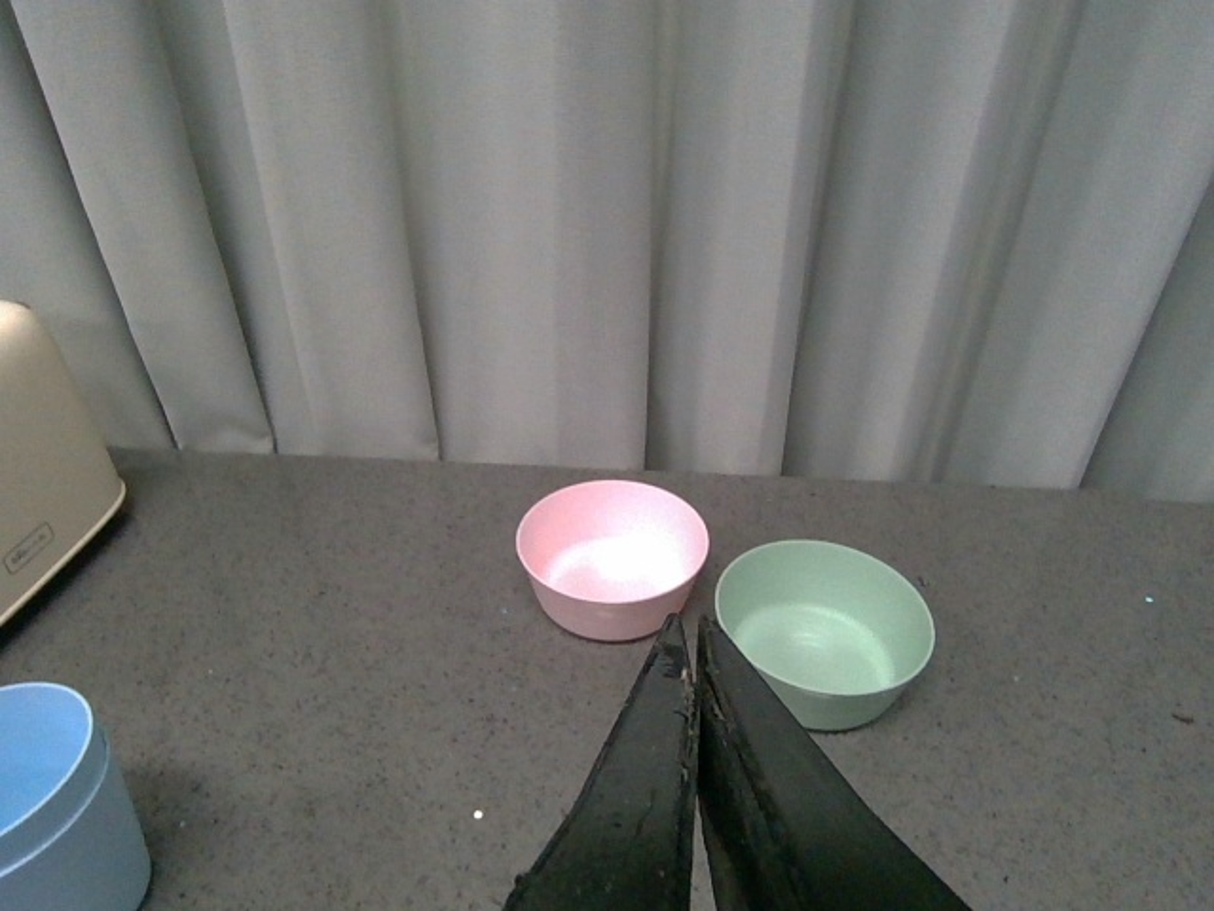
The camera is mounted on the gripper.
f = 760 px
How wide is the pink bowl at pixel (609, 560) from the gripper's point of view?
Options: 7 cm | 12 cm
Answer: 12 cm
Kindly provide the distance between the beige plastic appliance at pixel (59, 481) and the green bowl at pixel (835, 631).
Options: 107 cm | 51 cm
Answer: 51 cm
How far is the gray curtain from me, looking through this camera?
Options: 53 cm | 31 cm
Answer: 53 cm
